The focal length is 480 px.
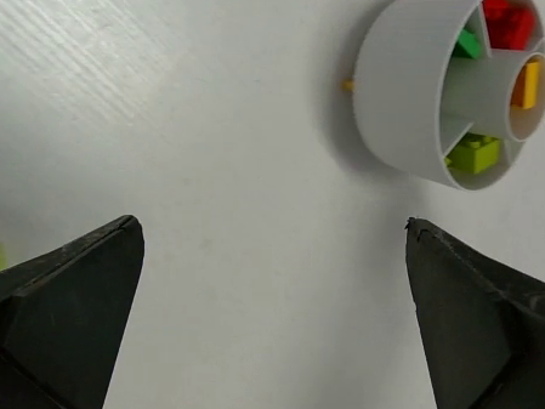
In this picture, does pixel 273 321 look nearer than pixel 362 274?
Yes

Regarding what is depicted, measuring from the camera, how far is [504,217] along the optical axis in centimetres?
61.1

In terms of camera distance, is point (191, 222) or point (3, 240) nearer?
point (3, 240)

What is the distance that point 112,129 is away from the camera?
0.271 m

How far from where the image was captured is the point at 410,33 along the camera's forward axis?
12.31 inches

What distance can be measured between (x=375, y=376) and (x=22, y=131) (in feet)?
1.410

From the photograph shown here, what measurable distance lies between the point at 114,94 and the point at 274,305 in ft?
0.694

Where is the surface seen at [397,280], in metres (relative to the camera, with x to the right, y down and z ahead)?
(0.130, 0.079, 0.495)

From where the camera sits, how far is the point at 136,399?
336mm

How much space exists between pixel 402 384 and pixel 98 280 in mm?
524

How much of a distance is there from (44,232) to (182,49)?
13.0cm

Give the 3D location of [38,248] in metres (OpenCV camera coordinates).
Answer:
(-0.128, 0.024, 0.266)

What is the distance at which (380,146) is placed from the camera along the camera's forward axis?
35.5 cm

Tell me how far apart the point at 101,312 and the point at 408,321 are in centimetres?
46.4

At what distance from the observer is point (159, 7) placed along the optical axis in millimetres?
266

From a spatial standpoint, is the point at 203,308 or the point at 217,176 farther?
the point at 203,308

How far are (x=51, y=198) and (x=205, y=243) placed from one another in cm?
10.7

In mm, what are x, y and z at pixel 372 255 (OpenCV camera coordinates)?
(95, 48, 454)

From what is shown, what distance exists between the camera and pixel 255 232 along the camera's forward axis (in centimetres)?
35.8

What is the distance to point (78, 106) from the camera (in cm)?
25.6

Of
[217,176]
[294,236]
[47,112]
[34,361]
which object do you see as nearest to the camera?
[34,361]

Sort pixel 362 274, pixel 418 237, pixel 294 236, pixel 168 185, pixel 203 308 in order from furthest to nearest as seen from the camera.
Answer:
pixel 362 274 → pixel 294 236 → pixel 203 308 → pixel 168 185 → pixel 418 237

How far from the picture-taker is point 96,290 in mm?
118
